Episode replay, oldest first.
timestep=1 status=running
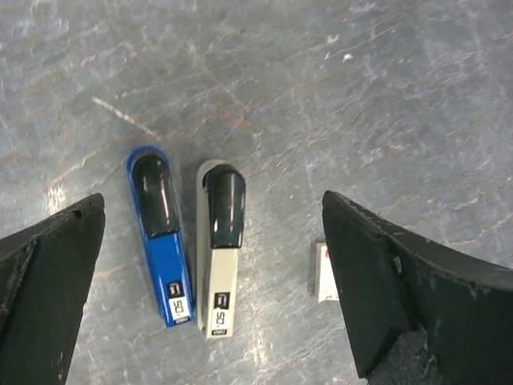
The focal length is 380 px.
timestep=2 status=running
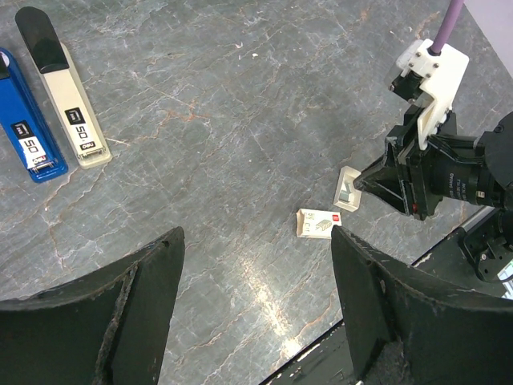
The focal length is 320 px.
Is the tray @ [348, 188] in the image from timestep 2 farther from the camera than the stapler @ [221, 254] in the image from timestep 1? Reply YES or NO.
YES.
